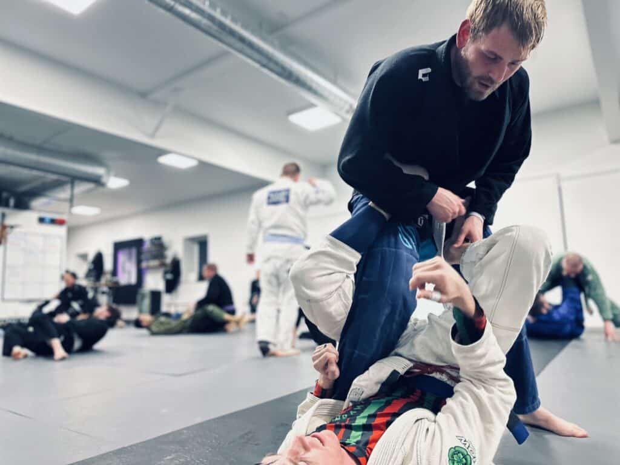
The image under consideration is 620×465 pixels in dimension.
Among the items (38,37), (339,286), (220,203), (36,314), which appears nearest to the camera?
(339,286)

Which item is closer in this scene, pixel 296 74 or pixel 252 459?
pixel 252 459

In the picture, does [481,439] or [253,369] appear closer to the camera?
[481,439]

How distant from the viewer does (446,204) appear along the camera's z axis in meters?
1.16

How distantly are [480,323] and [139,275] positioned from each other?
10863 millimetres

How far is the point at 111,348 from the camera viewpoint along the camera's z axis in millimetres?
4383

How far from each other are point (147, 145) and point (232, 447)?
546cm

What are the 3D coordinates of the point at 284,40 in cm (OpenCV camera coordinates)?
(-27, -203, 471)

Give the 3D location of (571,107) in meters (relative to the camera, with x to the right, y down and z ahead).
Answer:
(3.75, -1.79, 6.38)

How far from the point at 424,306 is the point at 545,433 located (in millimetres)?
543

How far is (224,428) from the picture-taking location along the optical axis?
153 cm

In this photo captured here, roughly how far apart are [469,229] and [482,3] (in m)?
0.57

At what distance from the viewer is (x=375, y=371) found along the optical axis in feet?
3.36

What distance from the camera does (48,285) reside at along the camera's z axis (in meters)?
8.38

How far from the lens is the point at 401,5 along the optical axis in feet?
13.6

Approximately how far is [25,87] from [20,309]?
4.83m

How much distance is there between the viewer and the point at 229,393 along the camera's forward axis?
2.13 metres

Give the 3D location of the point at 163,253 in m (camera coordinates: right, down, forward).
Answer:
(-3.35, 0.49, 10.20)

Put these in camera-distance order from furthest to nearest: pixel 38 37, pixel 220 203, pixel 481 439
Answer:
1. pixel 220 203
2. pixel 38 37
3. pixel 481 439

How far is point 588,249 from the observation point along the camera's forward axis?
6.00m

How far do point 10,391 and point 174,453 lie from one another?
157 cm

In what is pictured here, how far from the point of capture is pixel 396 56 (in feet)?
3.81

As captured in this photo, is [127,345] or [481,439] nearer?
[481,439]
